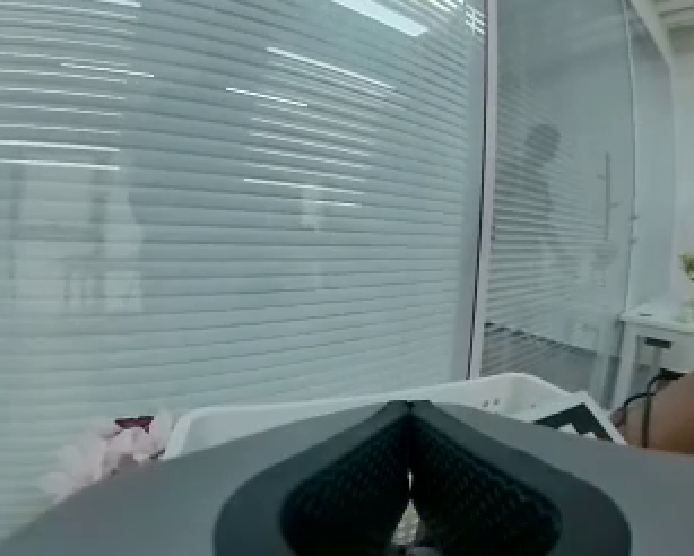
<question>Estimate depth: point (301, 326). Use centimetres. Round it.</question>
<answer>54 centimetres</answer>
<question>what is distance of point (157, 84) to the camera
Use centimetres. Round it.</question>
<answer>37 centimetres</answer>
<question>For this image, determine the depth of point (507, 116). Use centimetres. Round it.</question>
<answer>67 centimetres</answer>
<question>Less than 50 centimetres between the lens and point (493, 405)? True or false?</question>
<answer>True</answer>
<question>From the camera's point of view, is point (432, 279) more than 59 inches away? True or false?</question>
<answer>False</answer>
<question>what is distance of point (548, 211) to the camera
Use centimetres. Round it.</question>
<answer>80 centimetres</answer>
